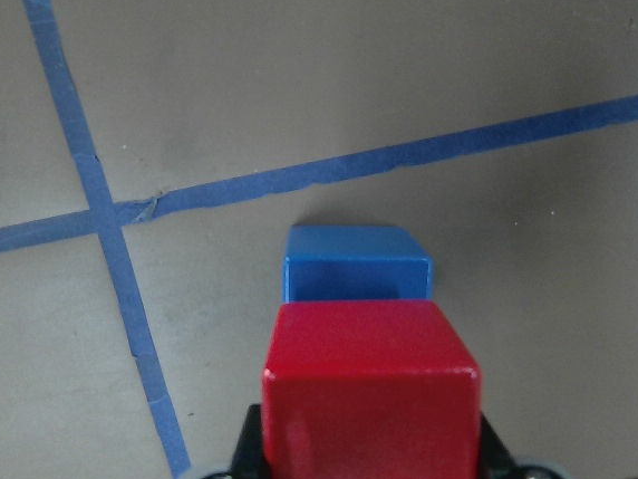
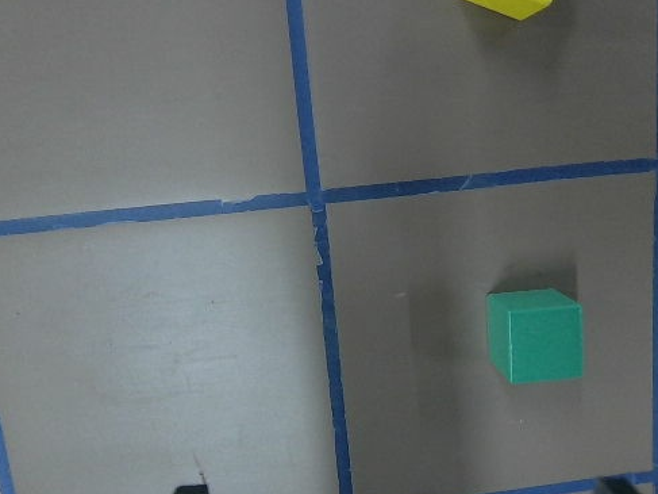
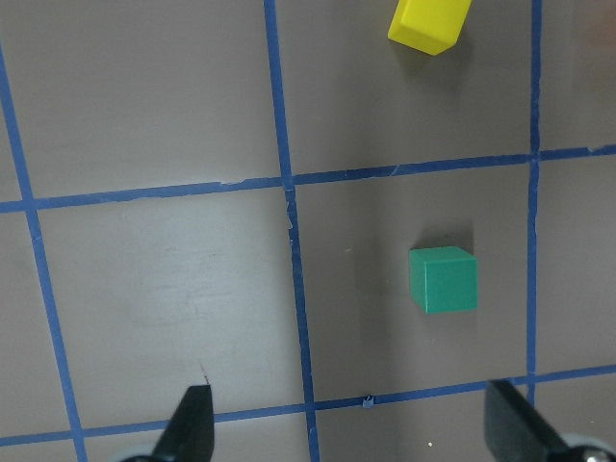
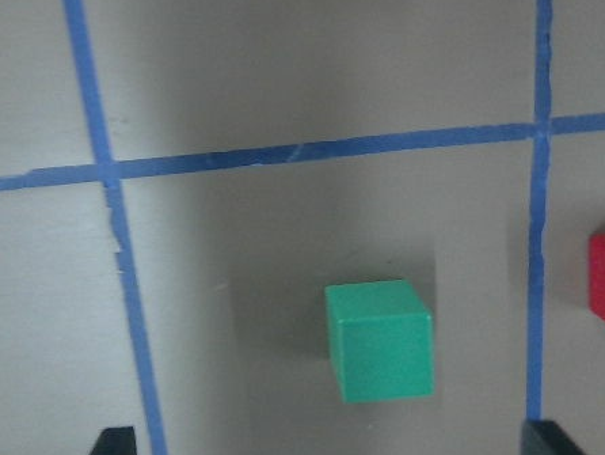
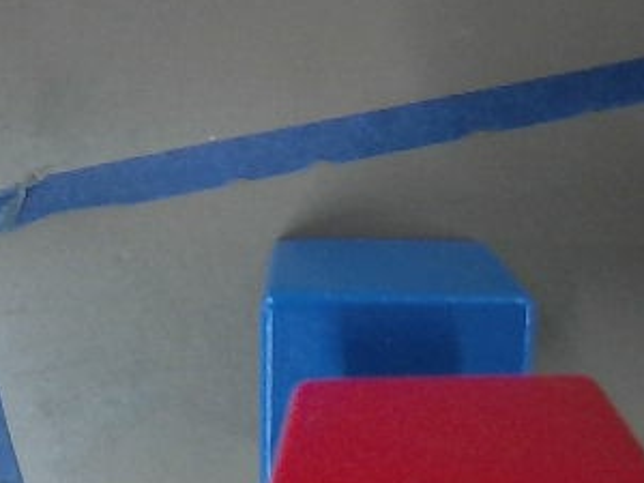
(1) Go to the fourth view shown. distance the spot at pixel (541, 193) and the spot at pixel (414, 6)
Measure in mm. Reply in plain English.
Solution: Straight-line distance, the spot at pixel (541, 193) to the spot at pixel (414, 6): 131 millimetres.
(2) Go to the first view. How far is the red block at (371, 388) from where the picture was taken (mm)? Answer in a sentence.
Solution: The camera sees the red block at (371, 388) at a depth of 125 millimetres.
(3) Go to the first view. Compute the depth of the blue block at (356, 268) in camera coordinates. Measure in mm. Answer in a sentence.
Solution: Relative to the camera, the blue block at (356, 268) sits at a depth of 169 millimetres.
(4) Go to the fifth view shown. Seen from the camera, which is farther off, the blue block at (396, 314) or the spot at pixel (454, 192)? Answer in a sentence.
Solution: Comparing the blue block at (396, 314) with the spot at pixel (454, 192), the object at greater depth is the spot at pixel (454, 192).
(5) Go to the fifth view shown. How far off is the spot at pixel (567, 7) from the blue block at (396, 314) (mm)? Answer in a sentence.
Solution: The segment joining the blue block at (396, 314) and the spot at pixel (567, 7) has a length of 84 millimetres.
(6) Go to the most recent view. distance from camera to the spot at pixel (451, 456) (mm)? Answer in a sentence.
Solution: Measured from the camera, the spot at pixel (451, 456) is 137 millimetres away.
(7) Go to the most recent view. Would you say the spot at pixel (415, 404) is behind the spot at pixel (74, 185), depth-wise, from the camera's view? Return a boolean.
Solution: false
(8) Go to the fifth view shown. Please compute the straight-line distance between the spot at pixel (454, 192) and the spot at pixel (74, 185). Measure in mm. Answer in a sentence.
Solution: A straight line from the spot at pixel (454, 192) to the spot at pixel (74, 185) would be 84 millimetres long.
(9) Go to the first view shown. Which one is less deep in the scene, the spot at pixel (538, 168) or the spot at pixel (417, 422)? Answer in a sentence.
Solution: In the comparison between the spot at pixel (538, 168) and the spot at pixel (417, 422), the closer to the camera is the spot at pixel (417, 422).
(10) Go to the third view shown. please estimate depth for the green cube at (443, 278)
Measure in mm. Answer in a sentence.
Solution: The green cube at (443, 278) appears at a camera distance of 399 millimetres.
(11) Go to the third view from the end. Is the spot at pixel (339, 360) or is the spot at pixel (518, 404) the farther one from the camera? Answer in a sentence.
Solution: From the camera's viewpoint, the farther of the spot at pixel (339, 360) and the spot at pixel (518, 404) is the spot at pixel (339, 360).
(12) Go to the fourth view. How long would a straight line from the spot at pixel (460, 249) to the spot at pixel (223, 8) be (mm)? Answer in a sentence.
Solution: The spot at pixel (460, 249) and the spot at pixel (223, 8) sit about 191 millimetres from each other.
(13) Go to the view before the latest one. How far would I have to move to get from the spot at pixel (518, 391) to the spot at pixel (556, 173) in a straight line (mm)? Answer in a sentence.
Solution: The 3D distance between the spot at pixel (518, 391) and the spot at pixel (556, 173) comes to 142 millimetres.
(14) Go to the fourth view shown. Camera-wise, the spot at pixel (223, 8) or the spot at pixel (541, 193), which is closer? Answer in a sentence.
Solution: Comparing the spot at pixel (223, 8) and the spot at pixel (541, 193), the smaller distance from the camera belongs to the spot at pixel (223, 8).
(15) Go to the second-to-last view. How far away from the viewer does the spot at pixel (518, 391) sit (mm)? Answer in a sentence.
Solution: The camera is separated from the spot at pixel (518, 391) by 408 millimetres.
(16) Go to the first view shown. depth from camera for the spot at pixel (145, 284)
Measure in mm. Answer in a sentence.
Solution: From the lens, the spot at pixel (145, 284) is about 221 millimetres away.
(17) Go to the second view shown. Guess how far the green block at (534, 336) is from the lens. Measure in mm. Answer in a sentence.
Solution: Measured from the camera, the green block at (534, 336) is 393 millimetres away.
